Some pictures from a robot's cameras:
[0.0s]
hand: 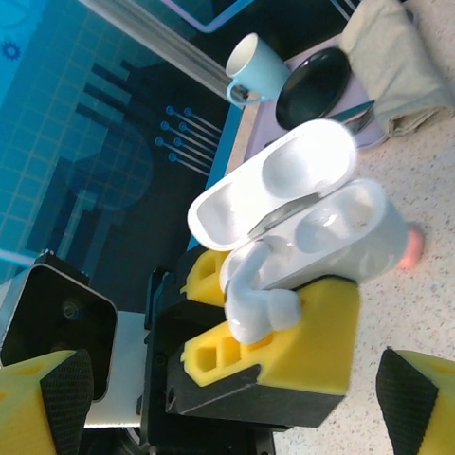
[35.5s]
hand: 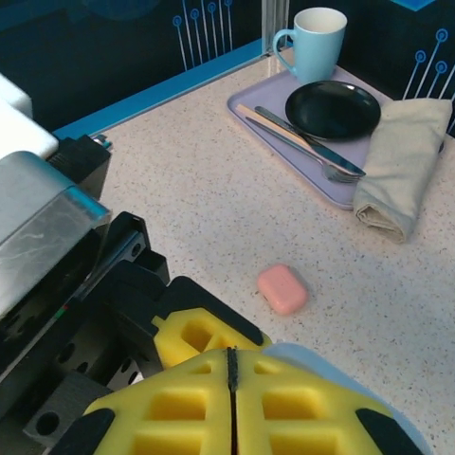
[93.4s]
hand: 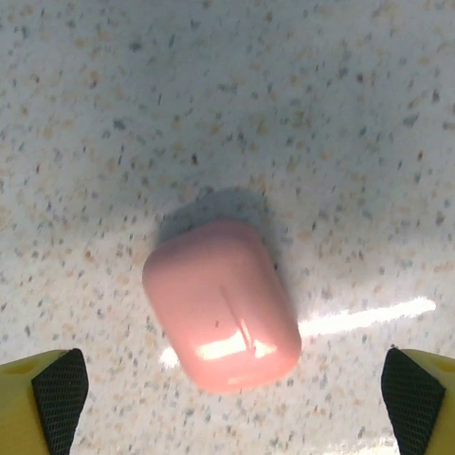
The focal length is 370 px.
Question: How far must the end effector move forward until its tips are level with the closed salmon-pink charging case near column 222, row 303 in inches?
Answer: 1.2

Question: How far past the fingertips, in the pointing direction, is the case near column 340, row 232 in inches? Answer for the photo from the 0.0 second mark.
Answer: 1.1

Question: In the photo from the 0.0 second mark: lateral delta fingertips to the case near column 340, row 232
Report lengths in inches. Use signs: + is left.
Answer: -1.2

